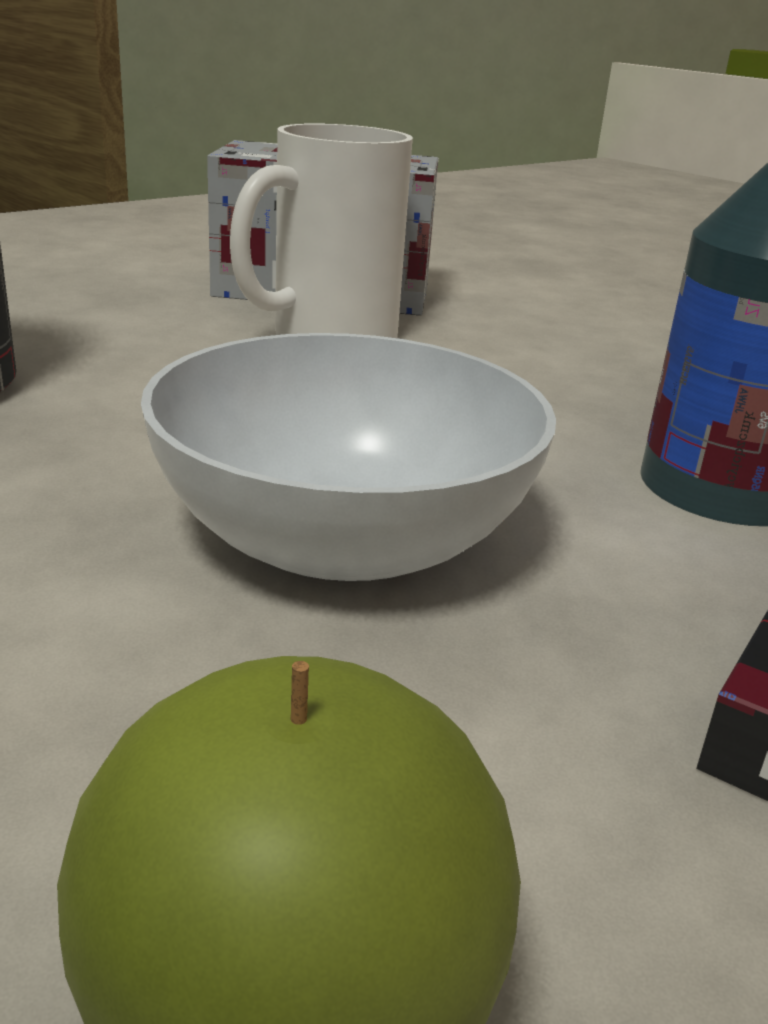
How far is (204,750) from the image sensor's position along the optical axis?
0.140 m

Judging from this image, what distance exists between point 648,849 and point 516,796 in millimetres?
32

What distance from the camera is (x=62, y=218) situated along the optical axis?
73.7 centimetres

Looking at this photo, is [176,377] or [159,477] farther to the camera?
[159,477]

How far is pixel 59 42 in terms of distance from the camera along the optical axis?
1.369 meters

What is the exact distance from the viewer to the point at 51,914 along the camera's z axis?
19.3cm

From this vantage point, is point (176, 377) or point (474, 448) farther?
point (474, 448)

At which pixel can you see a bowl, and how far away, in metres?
(346, 440), 0.371 metres

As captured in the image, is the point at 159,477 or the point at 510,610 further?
the point at 159,477

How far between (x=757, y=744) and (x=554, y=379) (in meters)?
0.290

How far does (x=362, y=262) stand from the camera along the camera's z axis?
1.586 ft

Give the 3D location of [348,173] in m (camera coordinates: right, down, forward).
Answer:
(-0.017, -0.165, 0.460)

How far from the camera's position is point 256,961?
4.87 inches

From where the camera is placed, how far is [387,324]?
1.676 ft

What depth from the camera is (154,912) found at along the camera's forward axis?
0.420 ft

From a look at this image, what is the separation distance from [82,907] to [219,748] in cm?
2.9

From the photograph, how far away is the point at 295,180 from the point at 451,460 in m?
0.195

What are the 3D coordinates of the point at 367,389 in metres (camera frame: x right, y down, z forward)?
(-0.007, -0.048, 0.373)
